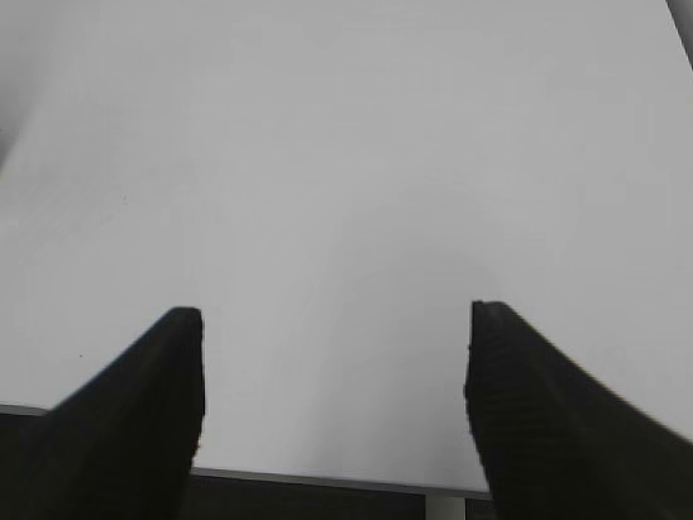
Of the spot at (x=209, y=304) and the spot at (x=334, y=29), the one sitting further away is the spot at (x=334, y=29).
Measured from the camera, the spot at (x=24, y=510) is six centimetres away.
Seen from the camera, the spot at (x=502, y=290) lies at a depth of forty centimetres.
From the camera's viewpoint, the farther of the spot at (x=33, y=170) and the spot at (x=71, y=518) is the spot at (x=33, y=170).
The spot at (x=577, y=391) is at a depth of nine centimetres.
